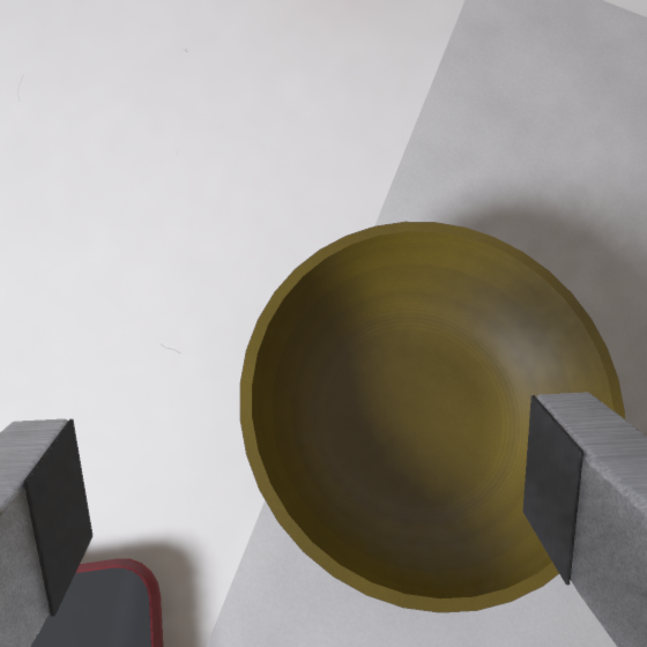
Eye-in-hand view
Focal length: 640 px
the depth at point (322, 580)? I need it in millimetres.
169
Work out how far the bowl @ (414, 409) is from the camera's viewpoint. I need it in millimetres.
183
Does the camera see point (261, 563) at a greater distance than point (556, 9)? Return a boolean.
false
How far do you reckon the bowl @ (414, 409) is from point (89, 320)? I need it in millimetres.
98
Say how far point (556, 9) is from point (113, 644). I need it in millimetres.
258
Between point (133, 621) and point (89, 320), what's closest to the camera?
point (133, 621)
Along the viewing direction, how far away is point (272, 413)? I need it in millimetres.
164
Range to point (113, 644)? I need it in millimetres.
152
